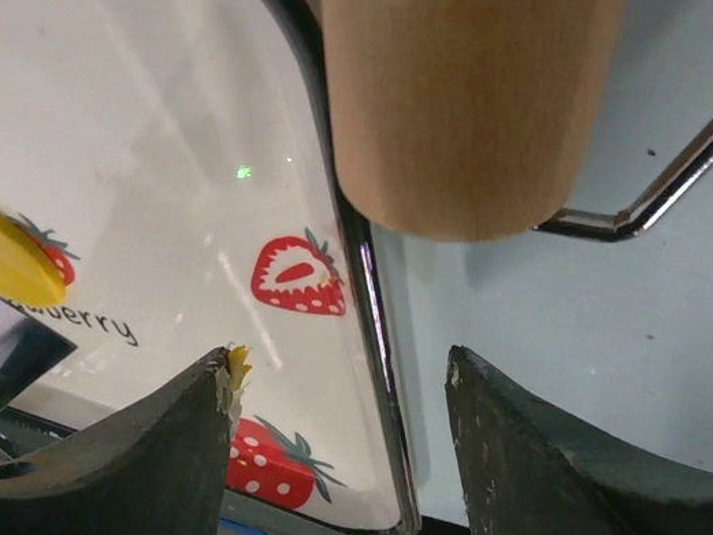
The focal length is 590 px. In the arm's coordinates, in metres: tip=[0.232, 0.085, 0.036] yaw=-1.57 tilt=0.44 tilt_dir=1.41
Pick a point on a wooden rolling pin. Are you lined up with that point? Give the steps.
Wooden rolling pin: pixel (472, 40)
Where the gripper would land: (374, 298)
Error right in the picture ≈ 0.024 m
Error up in the picture ≈ 0.091 m
Picture right, in the arm's axes = (cos(yaw), sin(yaw)) = (cos(-1.57), sin(-1.57)) = (0.001, -1.000)
Picture up, in the arm's axes = (-sin(yaw), cos(yaw)) = (1.000, 0.001)
Move = error right × picture right + error up × picture up = 0.024 × (0.001, -1.000) + 0.091 × (1.000, 0.001) = (0.091, -0.024) m
Goal = tip + move = (0.232, 0.085) + (0.091, -0.024) = (0.323, 0.061) m
Distance to move = √(0.091² + (-0.024)²) = 0.094 m
Lined up (within 0.02 m)? 0.094 ≥ 0.02, so no
